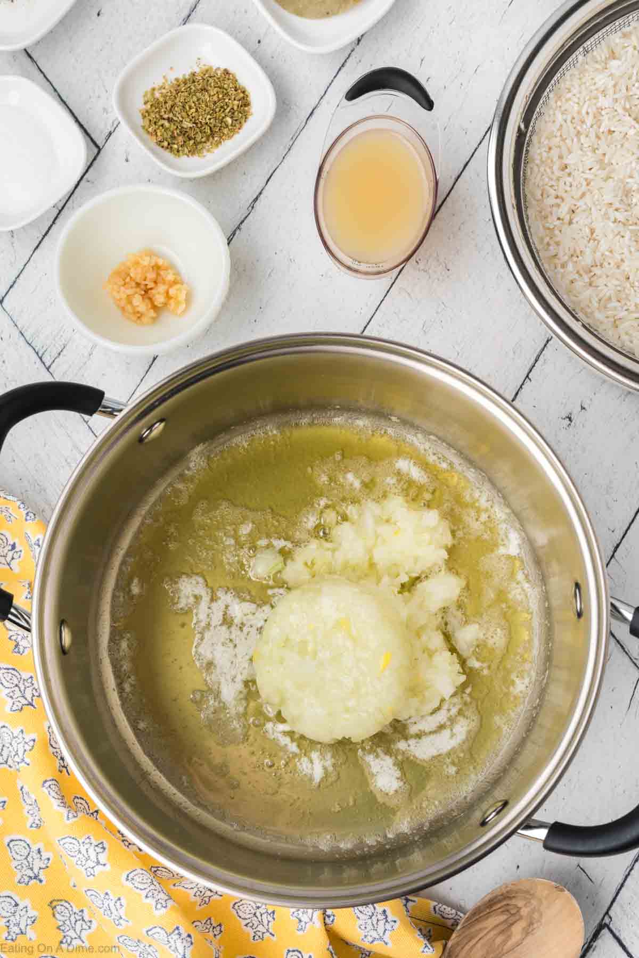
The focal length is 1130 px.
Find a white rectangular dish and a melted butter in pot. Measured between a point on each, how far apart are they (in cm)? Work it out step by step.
White rectangular dish: pixel (182, 63), depth ≈ 52.8 cm
Melted butter in pot: pixel (227, 613), depth ≈ 52.5 cm
Offset in the image plane ≈ 25.7 cm
Depth offset = 52.8 − 52.5 = 0.3 cm
Distance = √(offset in the image plane² + depth offset²) = √(25.7² + 0.3²) = 25.7 cm
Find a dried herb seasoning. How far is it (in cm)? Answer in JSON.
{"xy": [195, 111], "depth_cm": 52.3}
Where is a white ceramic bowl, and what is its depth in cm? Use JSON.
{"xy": [138, 234], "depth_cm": 53.4}
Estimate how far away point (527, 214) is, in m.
0.507
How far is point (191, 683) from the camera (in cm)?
52.5
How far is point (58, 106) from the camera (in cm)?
52.6
